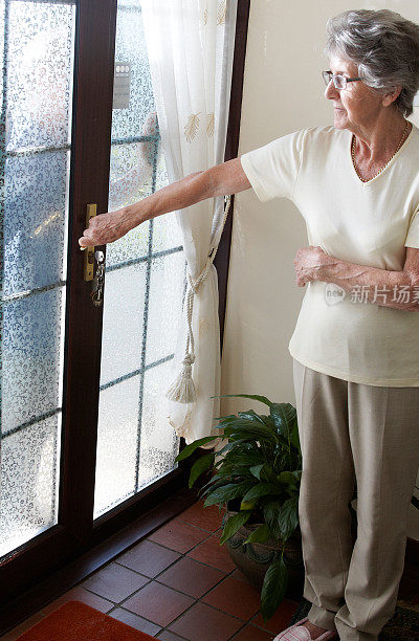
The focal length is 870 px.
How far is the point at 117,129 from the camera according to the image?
2631mm

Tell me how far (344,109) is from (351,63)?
0.38ft

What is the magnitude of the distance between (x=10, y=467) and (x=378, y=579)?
108 cm

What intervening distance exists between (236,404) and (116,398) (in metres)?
0.59

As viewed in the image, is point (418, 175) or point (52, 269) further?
point (52, 269)

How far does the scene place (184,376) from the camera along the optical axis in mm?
3012

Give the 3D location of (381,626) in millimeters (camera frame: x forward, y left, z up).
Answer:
(2437, -476, -845)

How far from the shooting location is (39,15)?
223cm

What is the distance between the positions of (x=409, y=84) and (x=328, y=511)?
1.18m

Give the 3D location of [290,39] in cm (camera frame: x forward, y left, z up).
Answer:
(292, -27, 95)

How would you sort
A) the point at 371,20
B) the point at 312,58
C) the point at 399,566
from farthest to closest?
the point at 312,58, the point at 399,566, the point at 371,20

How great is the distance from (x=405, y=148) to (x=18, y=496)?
1.49 meters

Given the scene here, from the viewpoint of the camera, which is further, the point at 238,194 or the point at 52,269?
the point at 238,194

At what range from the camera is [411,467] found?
234cm

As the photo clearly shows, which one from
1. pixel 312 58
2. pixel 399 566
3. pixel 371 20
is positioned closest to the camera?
pixel 371 20

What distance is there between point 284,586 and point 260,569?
160 millimetres

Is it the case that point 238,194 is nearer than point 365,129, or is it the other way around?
point 365,129

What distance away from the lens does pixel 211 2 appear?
9.13 feet

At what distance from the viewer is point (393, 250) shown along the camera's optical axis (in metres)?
2.17

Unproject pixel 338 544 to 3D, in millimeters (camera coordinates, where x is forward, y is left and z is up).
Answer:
(2509, -369, -637)

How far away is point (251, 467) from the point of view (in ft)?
8.96

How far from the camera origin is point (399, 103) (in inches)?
84.5

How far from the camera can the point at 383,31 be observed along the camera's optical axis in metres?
2.02
